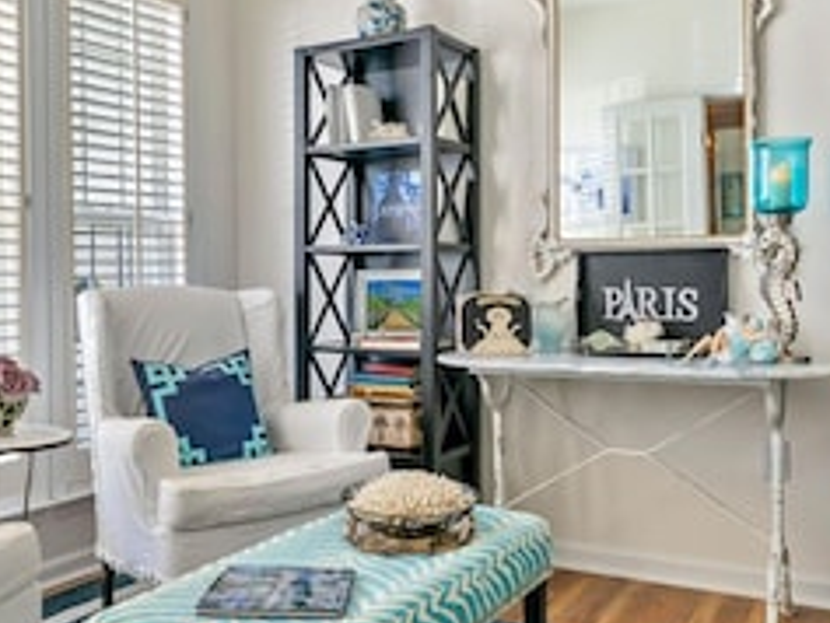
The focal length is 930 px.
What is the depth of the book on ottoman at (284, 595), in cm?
159.8
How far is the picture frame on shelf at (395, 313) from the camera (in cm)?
350.0
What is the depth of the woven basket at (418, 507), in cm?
189.4
